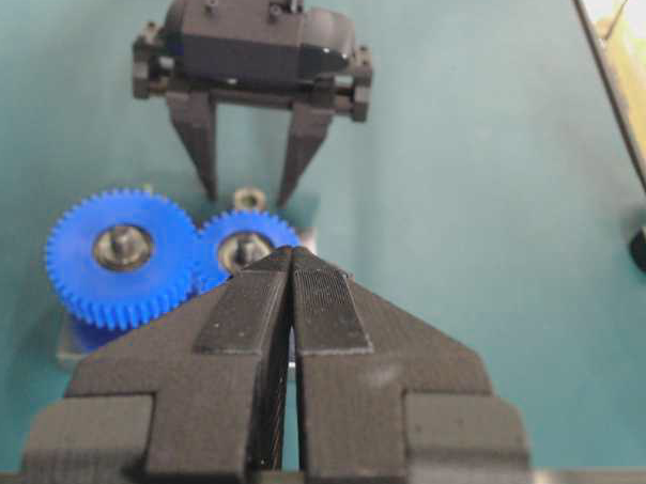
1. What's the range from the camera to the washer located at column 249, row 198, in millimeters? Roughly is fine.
It's roughly 486 mm from the lens.
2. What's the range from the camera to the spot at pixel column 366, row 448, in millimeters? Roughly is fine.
It's roughly 79 mm from the lens.
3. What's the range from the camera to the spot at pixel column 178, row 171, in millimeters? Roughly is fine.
It's roughly 494 mm from the lens.
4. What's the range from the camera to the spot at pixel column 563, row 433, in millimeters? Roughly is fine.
It's roughly 412 mm from the lens.
